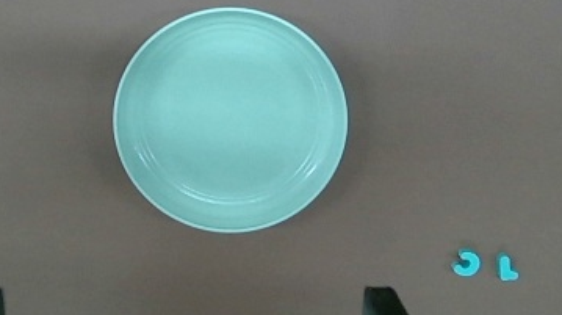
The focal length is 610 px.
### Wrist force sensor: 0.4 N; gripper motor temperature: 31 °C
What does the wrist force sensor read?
The wrist force sensor reads 0.4 N.

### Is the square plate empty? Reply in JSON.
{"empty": true, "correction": "The plate is round, not square."}

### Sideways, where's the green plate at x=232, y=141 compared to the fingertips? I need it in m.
0.017m to the right

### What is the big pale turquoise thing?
It is a plate.

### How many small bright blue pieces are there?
There are two small bright blue pieces.

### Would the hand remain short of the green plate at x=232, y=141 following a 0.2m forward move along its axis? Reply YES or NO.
YES

